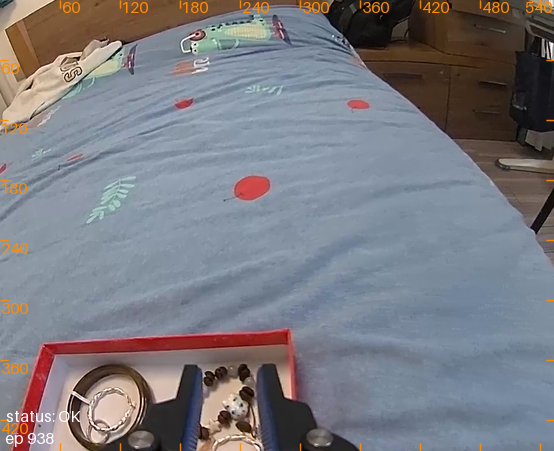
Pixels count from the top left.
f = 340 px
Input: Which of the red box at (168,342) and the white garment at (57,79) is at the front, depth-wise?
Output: the red box
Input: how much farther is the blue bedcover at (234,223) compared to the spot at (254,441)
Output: 0.170 metres
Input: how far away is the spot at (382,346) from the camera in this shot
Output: 0.221 metres
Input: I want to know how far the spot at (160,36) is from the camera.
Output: 1.158 metres
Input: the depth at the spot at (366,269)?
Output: 0.281 metres
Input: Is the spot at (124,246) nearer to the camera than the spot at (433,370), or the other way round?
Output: the spot at (433,370)
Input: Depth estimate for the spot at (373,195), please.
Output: 0.361 metres
